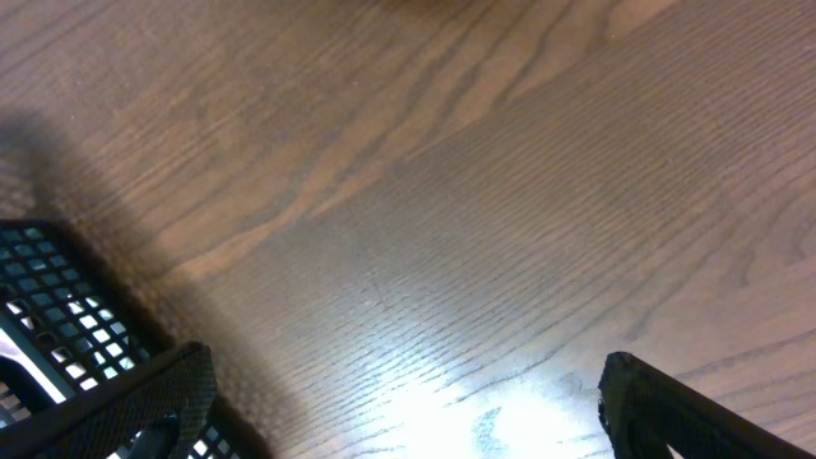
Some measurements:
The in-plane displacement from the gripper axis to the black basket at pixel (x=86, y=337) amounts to 20.1 centimeters to the left and 9.9 centimeters down.
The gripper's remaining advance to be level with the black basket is 13.3 centimeters.
